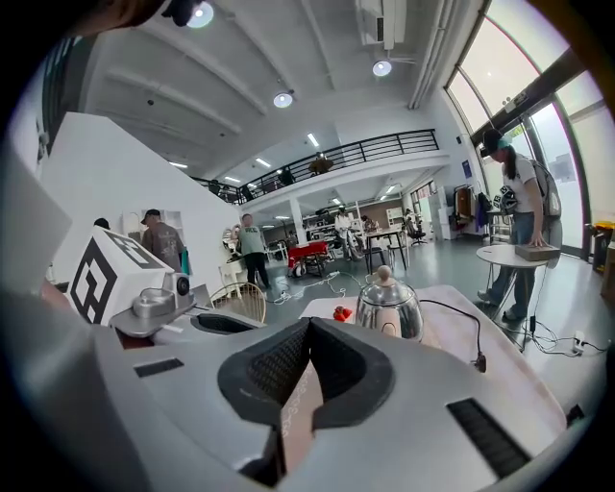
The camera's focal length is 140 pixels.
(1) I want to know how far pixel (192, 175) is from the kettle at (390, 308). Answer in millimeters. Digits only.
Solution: 7183
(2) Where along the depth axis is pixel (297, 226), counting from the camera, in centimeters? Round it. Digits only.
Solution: 478
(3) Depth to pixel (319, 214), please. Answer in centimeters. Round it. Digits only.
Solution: 460
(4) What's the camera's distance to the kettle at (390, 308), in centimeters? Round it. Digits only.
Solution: 21
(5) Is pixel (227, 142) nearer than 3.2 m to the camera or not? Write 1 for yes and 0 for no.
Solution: 0
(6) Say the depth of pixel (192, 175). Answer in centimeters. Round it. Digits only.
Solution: 457
